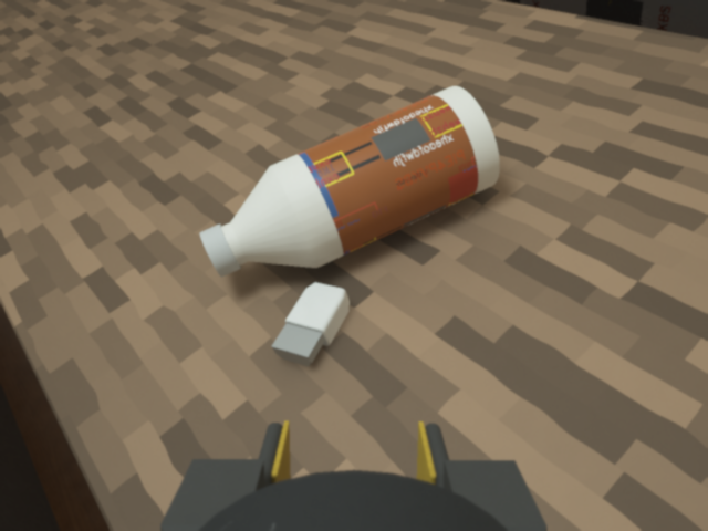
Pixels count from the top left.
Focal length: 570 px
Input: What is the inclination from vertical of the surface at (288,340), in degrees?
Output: 90°
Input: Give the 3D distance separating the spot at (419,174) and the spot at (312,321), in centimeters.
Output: 10.5 cm
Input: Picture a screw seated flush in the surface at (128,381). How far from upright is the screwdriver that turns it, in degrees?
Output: 0°
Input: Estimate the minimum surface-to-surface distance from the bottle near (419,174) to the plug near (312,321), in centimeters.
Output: 1.2 cm
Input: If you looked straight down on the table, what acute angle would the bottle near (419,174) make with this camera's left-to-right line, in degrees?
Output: 23°
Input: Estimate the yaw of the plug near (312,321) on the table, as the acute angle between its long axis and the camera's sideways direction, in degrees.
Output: 64°
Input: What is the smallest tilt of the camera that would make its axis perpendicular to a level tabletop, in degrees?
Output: 46°
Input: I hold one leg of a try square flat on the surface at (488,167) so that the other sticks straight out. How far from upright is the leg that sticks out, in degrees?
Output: 89°
